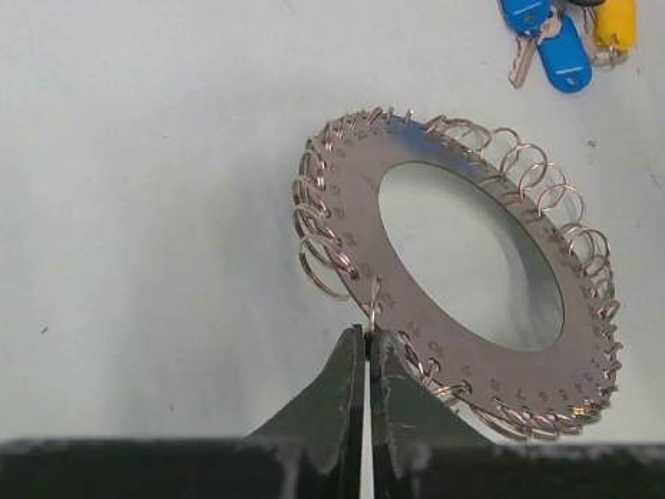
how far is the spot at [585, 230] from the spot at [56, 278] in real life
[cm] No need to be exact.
My estimate is 22 centimetres.
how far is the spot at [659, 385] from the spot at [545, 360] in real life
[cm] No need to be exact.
My estimate is 9 centimetres.
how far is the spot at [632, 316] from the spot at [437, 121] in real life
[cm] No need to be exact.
My estimate is 12 centimetres.
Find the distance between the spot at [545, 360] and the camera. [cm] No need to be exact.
18 centimetres, roughly.
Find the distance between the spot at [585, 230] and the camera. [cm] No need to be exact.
25 centimetres from the camera.
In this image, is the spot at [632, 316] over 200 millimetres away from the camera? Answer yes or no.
Yes.
